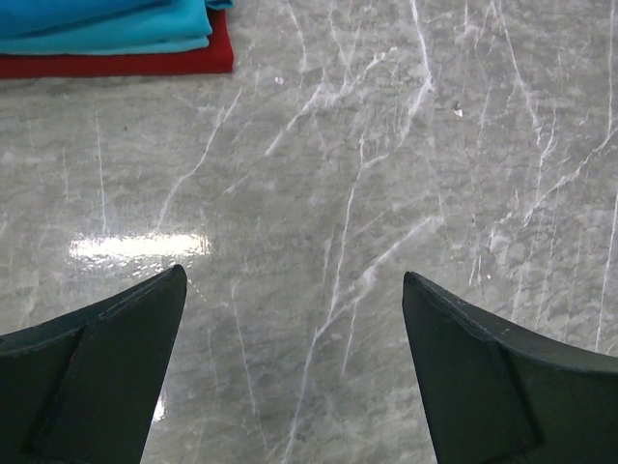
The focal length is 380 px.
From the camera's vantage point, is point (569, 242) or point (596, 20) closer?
point (569, 242)

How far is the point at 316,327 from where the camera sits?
297 millimetres

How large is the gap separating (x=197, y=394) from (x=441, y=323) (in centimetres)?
21.9

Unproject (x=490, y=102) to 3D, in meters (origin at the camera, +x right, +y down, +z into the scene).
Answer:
(0.183, -0.132, 0.376)

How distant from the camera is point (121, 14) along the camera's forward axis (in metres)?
0.227

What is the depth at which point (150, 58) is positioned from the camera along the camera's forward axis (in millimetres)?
266

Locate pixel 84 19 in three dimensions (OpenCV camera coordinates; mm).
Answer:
(-132, -127, 221)

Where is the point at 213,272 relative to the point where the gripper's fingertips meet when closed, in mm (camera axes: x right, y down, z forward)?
(-64, 10, 132)

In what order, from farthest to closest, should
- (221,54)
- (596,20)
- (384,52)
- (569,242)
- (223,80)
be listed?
(596,20) → (569,242) → (384,52) → (223,80) → (221,54)

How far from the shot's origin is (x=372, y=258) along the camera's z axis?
1.043 ft

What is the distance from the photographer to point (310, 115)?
32.0 cm

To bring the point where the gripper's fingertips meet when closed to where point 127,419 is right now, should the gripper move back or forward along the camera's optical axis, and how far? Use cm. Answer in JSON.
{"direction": "back", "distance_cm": 4.6}

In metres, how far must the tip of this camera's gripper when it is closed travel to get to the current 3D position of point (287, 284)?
0.148

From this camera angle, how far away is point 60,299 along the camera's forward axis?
0.252 m

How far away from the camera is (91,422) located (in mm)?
86

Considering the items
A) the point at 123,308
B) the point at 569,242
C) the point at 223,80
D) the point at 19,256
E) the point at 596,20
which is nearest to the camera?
the point at 123,308

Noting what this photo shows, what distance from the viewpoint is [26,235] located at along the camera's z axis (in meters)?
0.251

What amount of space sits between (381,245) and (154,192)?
7.30 inches

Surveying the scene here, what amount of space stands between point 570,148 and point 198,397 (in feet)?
1.420

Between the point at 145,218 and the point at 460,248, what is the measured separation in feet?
0.875

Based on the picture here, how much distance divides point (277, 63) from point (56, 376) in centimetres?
30.0

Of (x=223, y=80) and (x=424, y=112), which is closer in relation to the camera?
(x=223, y=80)

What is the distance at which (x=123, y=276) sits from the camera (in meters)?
0.264

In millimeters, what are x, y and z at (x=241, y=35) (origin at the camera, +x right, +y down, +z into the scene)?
(-55, -166, 313)

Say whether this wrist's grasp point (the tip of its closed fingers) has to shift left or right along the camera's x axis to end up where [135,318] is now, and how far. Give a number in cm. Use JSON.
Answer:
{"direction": "left", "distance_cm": 4.3}

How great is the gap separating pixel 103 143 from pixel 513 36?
0.413 m

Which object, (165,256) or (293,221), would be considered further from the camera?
(293,221)
